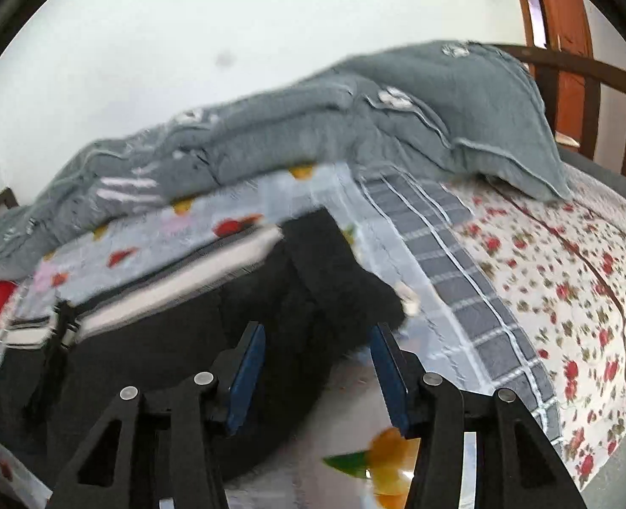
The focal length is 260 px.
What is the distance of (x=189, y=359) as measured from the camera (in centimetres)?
18.2

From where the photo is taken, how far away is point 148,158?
0.429 metres

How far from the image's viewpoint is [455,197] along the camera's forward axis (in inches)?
13.02

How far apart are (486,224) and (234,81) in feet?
2.295

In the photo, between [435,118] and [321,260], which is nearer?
[321,260]

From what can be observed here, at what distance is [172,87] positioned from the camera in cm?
56.8

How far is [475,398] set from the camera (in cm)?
6.5

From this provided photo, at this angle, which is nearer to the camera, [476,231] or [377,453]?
[377,453]

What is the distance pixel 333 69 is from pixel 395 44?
226 millimetres

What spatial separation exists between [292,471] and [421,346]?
126 mm

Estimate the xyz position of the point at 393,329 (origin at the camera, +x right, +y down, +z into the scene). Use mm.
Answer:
(52, 49, 161)

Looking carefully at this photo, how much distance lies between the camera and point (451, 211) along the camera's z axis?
0.310 m

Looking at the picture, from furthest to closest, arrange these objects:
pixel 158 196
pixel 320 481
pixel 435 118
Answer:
pixel 158 196, pixel 435 118, pixel 320 481

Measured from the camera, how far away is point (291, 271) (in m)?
0.195

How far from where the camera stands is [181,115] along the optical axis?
491mm

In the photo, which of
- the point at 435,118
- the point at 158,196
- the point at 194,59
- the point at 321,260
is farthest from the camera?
the point at 194,59

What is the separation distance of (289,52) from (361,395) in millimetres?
769

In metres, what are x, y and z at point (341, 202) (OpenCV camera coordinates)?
(0.043, -0.080, 0.397)

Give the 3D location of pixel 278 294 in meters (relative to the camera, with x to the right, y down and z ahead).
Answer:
(-0.025, 0.029, 0.186)

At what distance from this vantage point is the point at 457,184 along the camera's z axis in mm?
404

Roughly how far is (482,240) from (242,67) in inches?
27.86

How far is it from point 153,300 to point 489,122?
1.732 feet

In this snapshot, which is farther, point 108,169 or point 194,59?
point 194,59
